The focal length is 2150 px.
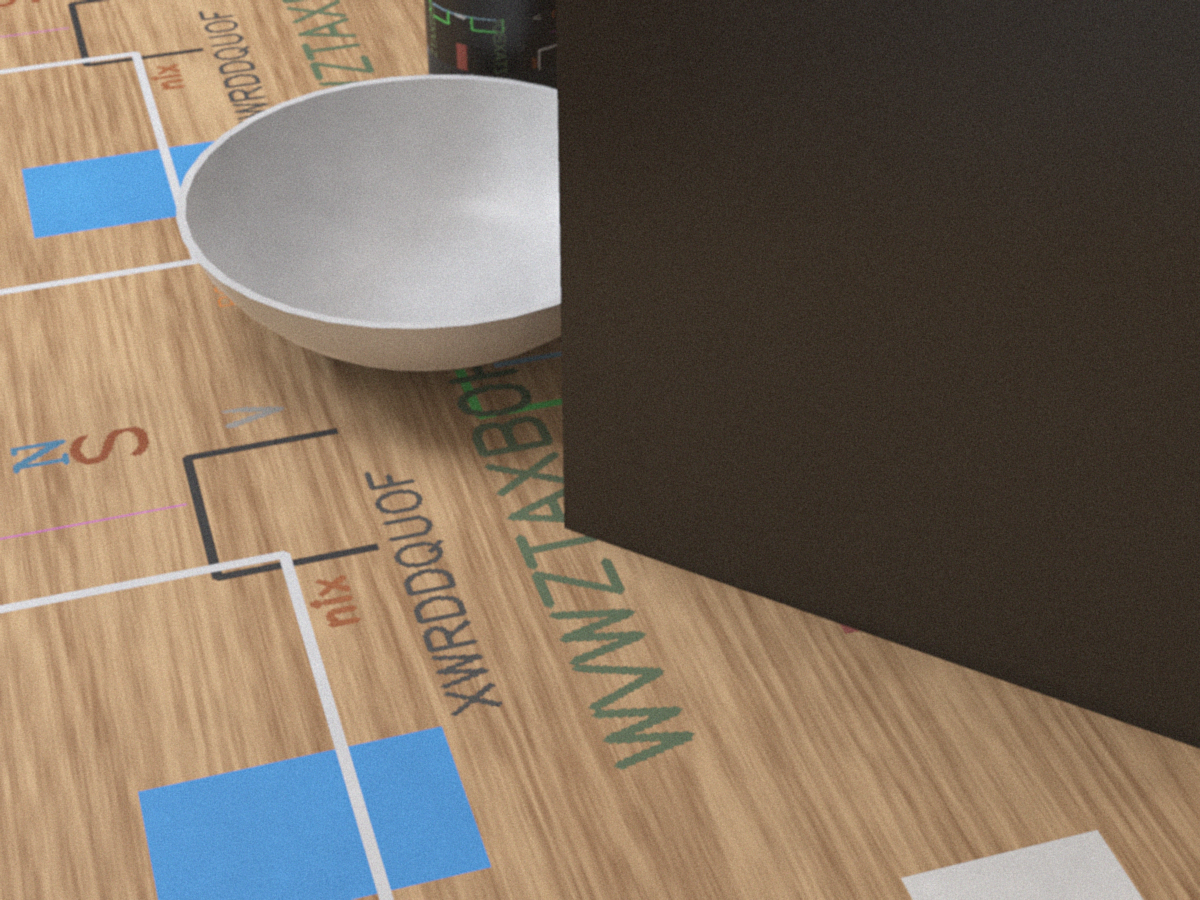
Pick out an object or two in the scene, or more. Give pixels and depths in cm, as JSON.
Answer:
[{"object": "bowl", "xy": [389, 220], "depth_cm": 78.3}]

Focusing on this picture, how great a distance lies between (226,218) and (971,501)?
0.990ft

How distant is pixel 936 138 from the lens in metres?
0.52

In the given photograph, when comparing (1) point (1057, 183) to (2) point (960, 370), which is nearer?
(1) point (1057, 183)

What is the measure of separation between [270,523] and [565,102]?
0.564 ft

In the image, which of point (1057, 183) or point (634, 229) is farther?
point (634, 229)

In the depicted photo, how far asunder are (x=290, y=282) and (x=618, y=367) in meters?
0.18

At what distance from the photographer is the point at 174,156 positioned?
2.737ft

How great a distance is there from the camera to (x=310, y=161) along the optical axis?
779 millimetres

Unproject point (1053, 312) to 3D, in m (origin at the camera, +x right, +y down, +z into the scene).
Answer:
(0.111, -0.034, 0.525)

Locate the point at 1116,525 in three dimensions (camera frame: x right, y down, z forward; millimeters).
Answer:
(132, 19, 551)

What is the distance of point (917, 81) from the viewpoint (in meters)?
0.51

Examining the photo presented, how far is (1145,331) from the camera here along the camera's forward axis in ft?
1.69

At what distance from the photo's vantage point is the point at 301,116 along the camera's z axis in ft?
2.55

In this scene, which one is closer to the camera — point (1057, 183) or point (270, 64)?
point (1057, 183)

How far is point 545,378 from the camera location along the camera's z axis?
715 mm

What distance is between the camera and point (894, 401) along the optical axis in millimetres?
564

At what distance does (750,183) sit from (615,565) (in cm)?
14.0
